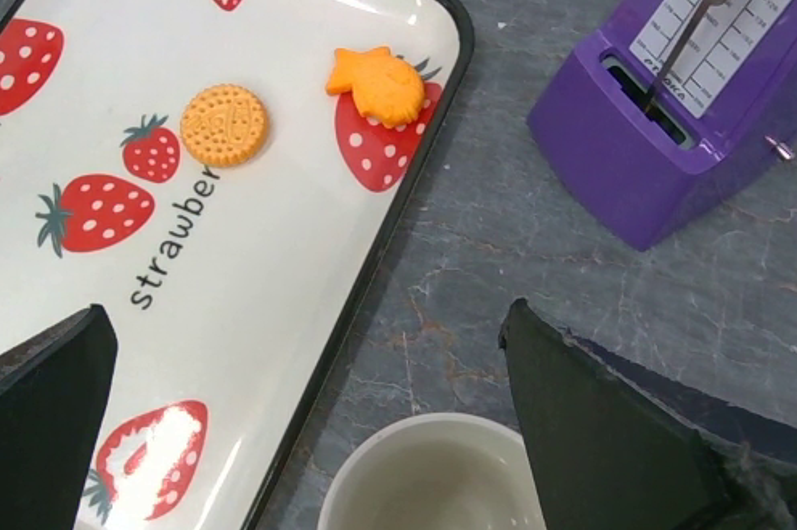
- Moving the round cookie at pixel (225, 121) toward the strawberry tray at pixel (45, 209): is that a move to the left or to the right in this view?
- left
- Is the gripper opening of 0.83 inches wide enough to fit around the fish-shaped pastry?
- no
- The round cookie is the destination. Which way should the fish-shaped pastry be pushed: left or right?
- left
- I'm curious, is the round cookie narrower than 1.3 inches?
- no
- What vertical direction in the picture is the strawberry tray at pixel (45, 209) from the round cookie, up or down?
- down
